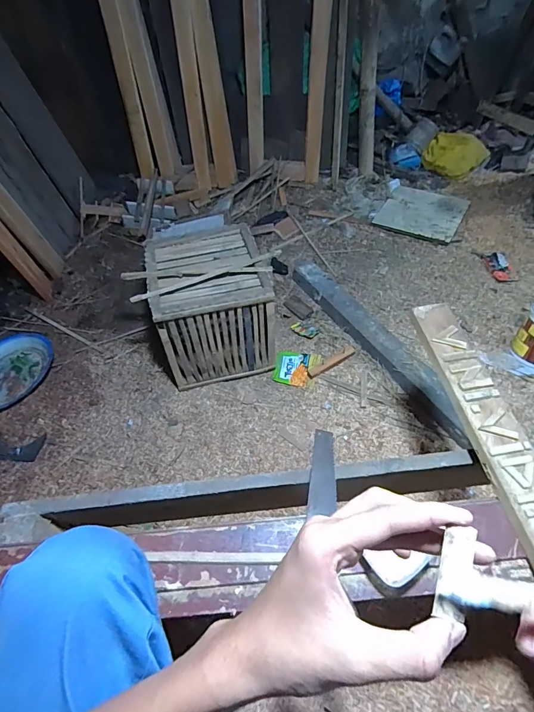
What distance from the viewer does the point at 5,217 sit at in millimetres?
1724

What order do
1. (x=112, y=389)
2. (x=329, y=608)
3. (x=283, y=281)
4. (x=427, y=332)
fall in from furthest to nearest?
(x=283, y=281), (x=112, y=389), (x=427, y=332), (x=329, y=608)

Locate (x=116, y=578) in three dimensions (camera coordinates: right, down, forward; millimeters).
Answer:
(-113, 168, 290)

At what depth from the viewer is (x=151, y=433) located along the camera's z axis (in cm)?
141.5

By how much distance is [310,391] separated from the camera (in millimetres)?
1480

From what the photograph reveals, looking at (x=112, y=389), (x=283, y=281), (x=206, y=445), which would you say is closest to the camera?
(x=206, y=445)

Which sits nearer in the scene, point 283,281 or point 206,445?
point 206,445

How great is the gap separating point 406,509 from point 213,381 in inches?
52.67

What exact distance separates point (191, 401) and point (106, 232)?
1306 millimetres

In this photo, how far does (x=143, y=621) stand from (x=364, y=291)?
1.689 metres

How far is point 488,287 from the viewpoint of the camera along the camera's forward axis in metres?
1.759

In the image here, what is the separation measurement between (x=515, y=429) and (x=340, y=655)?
63.3cm

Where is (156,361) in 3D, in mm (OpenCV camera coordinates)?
(-449, 23, 1567)

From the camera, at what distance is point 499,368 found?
1.458 m

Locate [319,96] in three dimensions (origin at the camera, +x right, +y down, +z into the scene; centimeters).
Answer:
(28.3, -140.7, 209.0)

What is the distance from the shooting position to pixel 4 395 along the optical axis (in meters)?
1.590

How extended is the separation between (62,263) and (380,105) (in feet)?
6.740

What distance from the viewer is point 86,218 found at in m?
2.227

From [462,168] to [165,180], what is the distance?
1731 millimetres

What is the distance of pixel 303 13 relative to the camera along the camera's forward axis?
6.521 ft

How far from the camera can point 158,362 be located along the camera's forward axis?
1555 millimetres

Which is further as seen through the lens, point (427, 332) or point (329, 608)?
point (427, 332)

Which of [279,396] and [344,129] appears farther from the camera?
[344,129]
